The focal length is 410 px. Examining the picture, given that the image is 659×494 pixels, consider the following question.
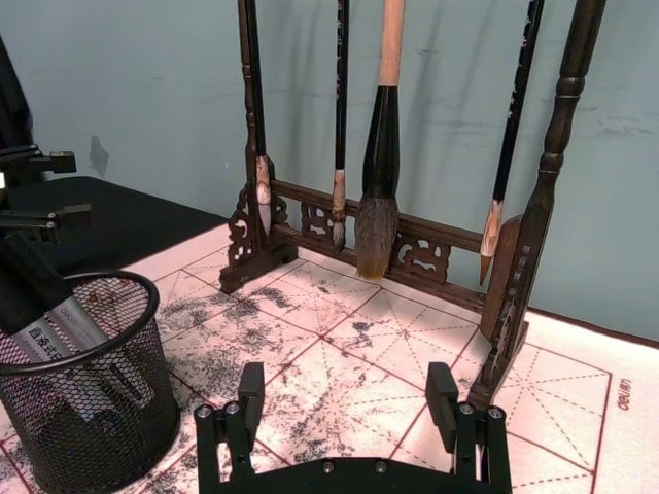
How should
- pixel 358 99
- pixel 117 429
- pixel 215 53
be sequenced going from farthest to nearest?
1. pixel 215 53
2. pixel 358 99
3. pixel 117 429

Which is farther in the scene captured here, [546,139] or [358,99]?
[358,99]

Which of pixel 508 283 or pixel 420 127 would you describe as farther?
pixel 420 127

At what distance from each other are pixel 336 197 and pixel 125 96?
491mm

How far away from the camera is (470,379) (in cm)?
29.9

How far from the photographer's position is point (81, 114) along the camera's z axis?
2.370 feet

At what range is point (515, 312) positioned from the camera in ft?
0.857

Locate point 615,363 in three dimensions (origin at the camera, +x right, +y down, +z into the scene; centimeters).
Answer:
(22.4, 9.1, 31.2)

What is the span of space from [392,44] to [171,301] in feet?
0.980

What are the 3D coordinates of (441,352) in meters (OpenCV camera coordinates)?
(0.092, 0.085, 0.327)

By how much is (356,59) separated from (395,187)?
0.605 ft

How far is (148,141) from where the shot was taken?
0.642m

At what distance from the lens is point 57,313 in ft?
0.740

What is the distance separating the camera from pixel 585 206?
0.334 meters

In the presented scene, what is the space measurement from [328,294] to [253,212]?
0.111 metres

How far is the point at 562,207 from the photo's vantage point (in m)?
0.344

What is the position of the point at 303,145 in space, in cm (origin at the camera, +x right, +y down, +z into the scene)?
(-2.8, -12.0, 47.7)

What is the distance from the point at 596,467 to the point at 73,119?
2.913 ft

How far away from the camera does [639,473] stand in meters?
0.232

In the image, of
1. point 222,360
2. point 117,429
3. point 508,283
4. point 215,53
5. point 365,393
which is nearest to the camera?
point 117,429

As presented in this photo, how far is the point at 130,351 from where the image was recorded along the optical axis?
0.680 feet

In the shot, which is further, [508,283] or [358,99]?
[358,99]

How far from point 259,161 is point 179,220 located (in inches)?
10.51
